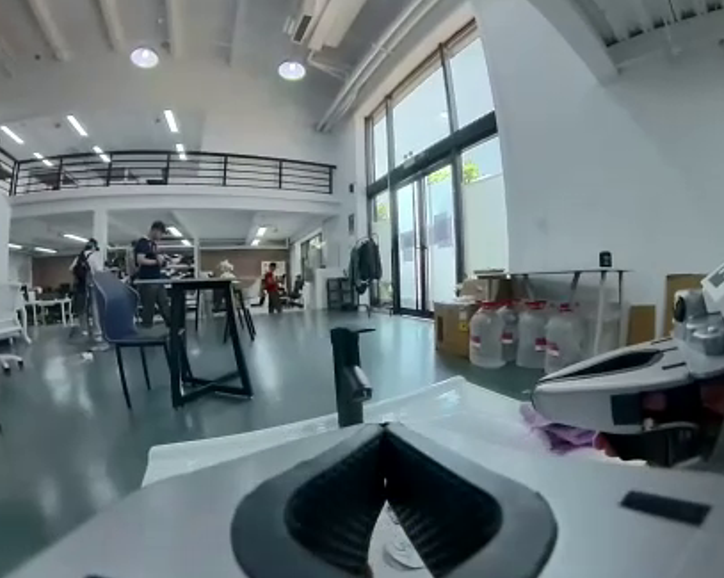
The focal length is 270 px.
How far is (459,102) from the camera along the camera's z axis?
319.8cm

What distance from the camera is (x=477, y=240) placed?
3255mm

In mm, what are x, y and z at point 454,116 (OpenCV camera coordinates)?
(1286, -2448, 3278)

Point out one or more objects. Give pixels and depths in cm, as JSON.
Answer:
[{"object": "faucet", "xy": [353, 370], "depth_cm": 35.8}]

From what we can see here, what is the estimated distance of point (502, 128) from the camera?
238.2 centimetres

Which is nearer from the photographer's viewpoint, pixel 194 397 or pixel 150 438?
pixel 150 438

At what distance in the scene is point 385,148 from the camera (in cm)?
491.2

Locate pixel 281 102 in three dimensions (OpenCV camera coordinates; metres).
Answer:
(-1.971, -4.504, 5.610)

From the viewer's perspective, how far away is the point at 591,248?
1786 millimetres

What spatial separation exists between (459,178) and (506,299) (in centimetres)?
193.1

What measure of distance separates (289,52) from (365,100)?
78.20 inches

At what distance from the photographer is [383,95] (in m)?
4.57

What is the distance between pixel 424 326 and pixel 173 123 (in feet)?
22.43

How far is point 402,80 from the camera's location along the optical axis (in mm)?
4154

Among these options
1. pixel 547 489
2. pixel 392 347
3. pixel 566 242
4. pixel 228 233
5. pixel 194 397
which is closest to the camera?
pixel 547 489

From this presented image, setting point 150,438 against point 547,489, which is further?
point 150,438

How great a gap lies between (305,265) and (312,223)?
3.619ft

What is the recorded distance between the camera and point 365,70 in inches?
161.99
